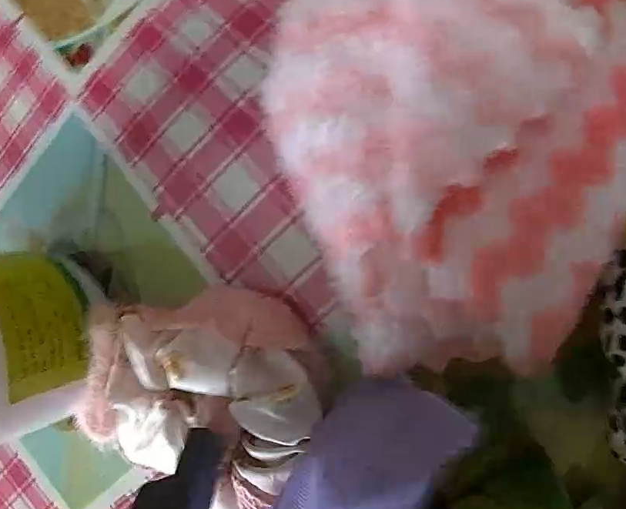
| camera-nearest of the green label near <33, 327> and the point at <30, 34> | the green label near <33, 327> |
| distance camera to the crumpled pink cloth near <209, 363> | 11.7 cm |
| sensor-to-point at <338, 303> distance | 13.6 cm |
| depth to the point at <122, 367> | 12.1 cm |
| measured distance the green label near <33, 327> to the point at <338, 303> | 9.1 cm |
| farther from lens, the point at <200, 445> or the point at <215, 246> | the point at <215, 246> |
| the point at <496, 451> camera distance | 12.6 cm |
